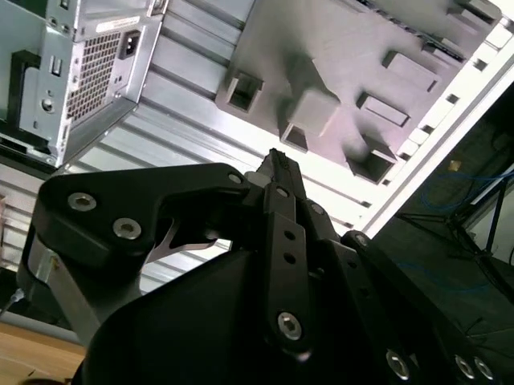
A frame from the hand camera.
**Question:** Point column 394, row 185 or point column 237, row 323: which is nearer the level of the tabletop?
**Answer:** Point column 394, row 185

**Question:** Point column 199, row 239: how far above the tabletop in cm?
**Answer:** Roughly 27 centimeters

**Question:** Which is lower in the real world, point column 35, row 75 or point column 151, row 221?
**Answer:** Point column 35, row 75

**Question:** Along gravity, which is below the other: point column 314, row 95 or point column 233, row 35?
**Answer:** Point column 233, row 35

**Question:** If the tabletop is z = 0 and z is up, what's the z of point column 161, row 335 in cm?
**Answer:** Roughly 32 centimeters

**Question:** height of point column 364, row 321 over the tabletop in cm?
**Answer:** Roughly 31 centimeters

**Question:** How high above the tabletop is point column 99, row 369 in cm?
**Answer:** Roughly 33 centimeters

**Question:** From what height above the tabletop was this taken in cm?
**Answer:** Roughly 36 centimeters

